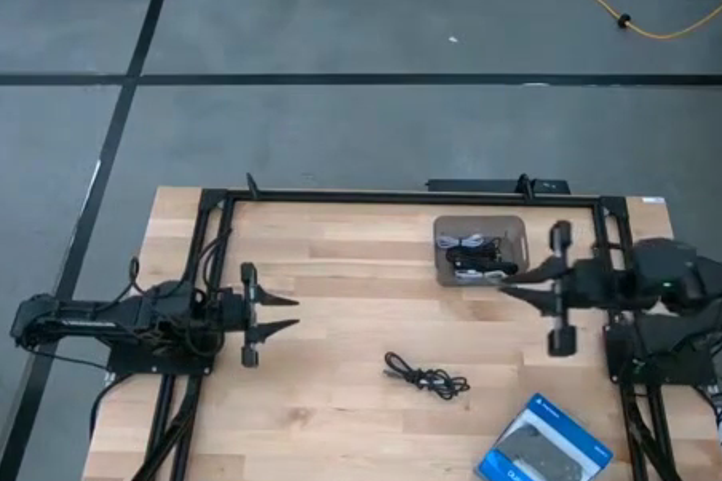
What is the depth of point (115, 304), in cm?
87.4
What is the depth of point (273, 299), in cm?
89.8
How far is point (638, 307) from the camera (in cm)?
68.0
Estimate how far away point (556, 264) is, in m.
0.688
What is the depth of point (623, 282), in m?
0.674
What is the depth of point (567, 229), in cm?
68.7
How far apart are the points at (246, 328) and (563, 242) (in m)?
0.546
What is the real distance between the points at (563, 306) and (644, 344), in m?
0.334
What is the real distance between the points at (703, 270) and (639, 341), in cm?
27.6
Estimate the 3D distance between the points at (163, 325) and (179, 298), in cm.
7.8
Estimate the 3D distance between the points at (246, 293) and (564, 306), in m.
0.541
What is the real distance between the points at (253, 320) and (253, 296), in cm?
4.2
